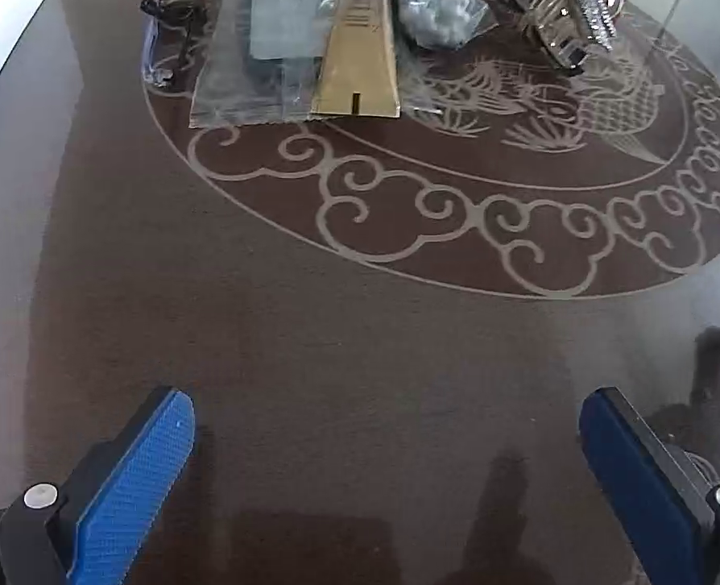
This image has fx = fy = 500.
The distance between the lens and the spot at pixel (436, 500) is 131 mm.
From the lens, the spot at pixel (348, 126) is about 201 mm away.
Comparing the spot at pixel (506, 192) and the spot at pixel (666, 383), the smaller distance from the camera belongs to the spot at pixel (666, 383).
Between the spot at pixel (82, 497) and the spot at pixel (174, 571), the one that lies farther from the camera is the spot at pixel (174, 571).
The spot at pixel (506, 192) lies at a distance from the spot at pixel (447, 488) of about 119 mm.
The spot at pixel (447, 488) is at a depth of 133 mm.
